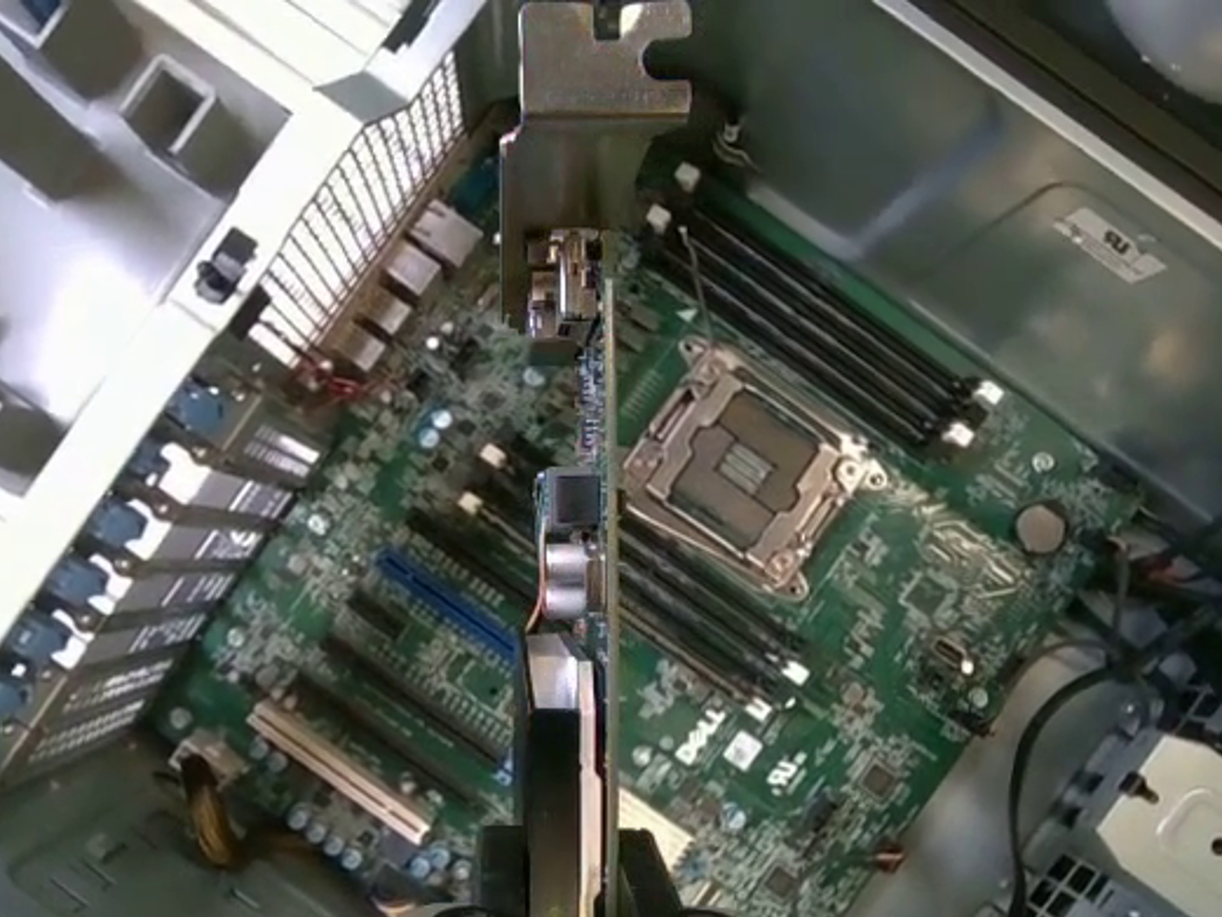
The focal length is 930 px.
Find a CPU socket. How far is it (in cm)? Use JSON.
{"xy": [742, 470], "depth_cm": 37.7}
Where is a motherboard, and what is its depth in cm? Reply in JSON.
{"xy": [861, 528], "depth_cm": 37.8}
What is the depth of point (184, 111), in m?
0.376
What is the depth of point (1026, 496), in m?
0.378
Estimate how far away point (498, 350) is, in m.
0.380
